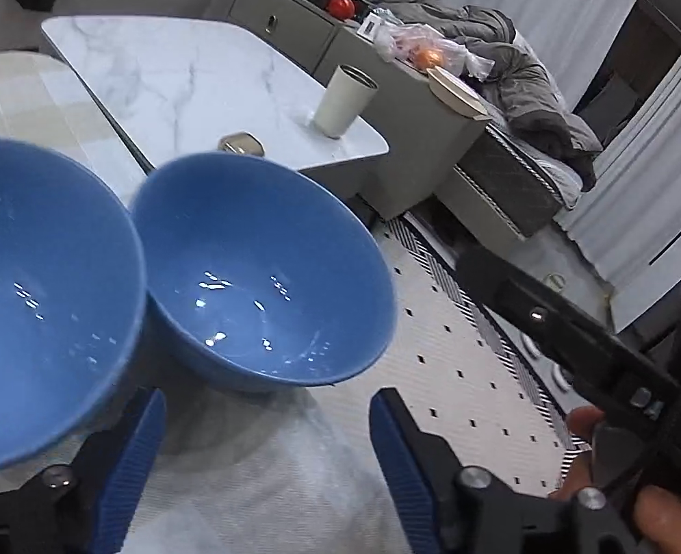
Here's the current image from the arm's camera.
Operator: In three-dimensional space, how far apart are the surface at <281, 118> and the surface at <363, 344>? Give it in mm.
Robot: 796 mm
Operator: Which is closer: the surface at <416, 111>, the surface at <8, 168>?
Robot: the surface at <8, 168>
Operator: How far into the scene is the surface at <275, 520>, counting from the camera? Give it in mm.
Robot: 278 mm
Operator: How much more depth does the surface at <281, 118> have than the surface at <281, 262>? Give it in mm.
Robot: 573 mm
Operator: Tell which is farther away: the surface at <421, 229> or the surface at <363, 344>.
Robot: the surface at <421, 229>
